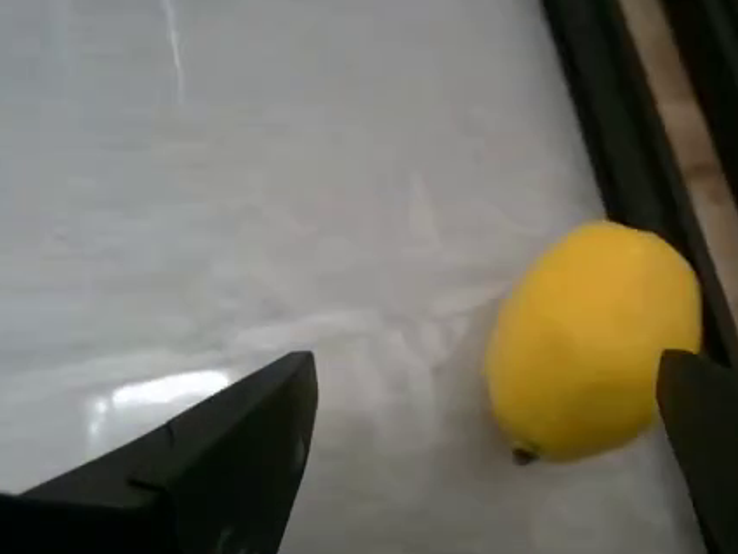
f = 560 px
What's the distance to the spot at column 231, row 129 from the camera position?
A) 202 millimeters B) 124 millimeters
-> A)
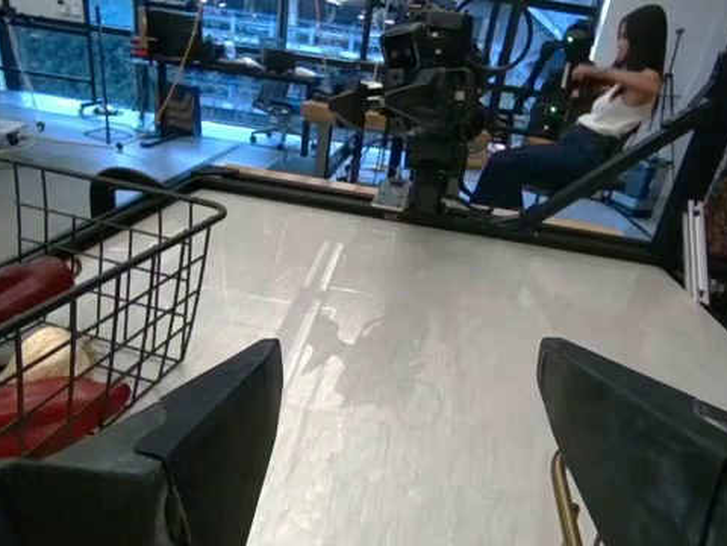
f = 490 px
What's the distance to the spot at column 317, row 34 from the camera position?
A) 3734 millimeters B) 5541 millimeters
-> A)
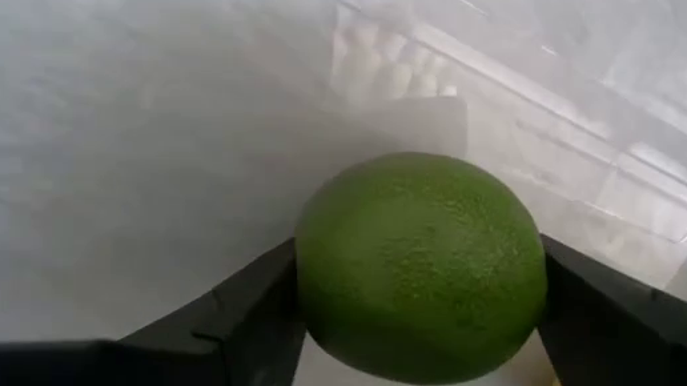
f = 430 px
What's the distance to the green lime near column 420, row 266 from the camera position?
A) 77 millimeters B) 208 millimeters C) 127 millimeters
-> A)
